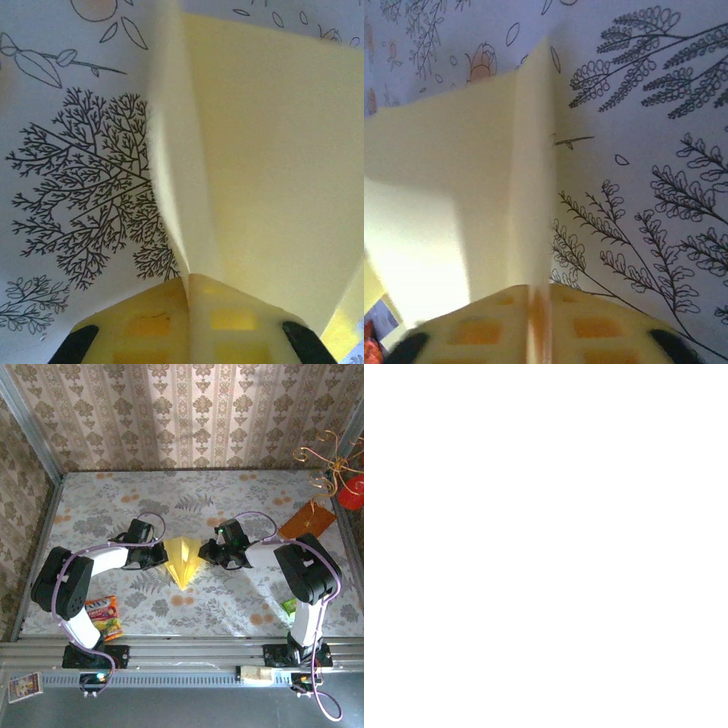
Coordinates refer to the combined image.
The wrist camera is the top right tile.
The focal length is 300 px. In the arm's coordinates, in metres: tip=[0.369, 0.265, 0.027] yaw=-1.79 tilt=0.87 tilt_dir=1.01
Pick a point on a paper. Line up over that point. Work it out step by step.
Paper: pixel (439, 192)
Spot straight below the gripper: (565, 284)
Offset right in the image ≈ -0.052 m
Offset up in the image ≈ 0.027 m
Image right, in the arm's axes = (cos(yaw), sin(yaw)) = (cos(-1.79), sin(-1.79)) = (-0.217, -0.976)
Image up, in the arm's axes = (-sin(yaw), cos(yaw)) = (0.976, -0.217)
Move = offset right * image right + offset up * image up = -0.052 * (-0.217, -0.976) + 0.027 * (0.976, -0.217) = (0.038, 0.045) m
Goal = tip + move = (0.369, 0.265) + (0.038, 0.045) = (0.407, 0.310) m
Length of the move = sqrt(0.038^2 + 0.045^2) = 0.059 m
Lined up before moving (within 0.02 m)? 0.059 >= 0.02, so no
